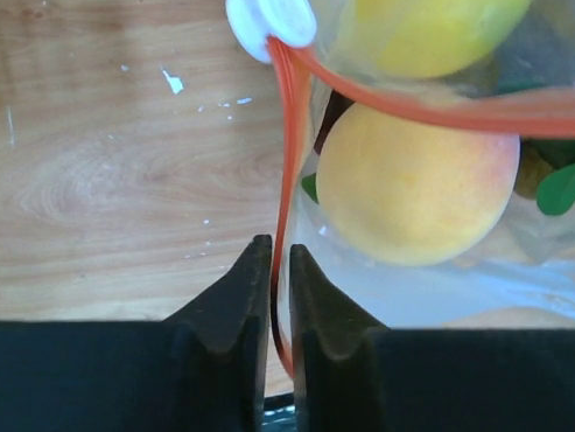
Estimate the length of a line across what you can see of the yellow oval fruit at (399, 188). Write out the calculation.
True size ≈ 7.3 cm
Edges: (318, 172), (503, 209)
Size in the image = √((503 − 318)² + (209 − 172)²) = 189 px
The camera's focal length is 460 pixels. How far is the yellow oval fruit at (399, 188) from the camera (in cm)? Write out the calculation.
Depth = focal length × true size / size in the image = 460 × 7.3 / 189 = 17.8 cm
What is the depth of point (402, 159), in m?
0.164
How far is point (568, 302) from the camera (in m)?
0.365
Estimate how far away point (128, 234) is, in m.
0.281
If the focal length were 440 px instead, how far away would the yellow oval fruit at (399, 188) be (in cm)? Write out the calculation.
Depth = focal length × true size / size in the image = 440 × 7.3 / 189 = 17.0 cm
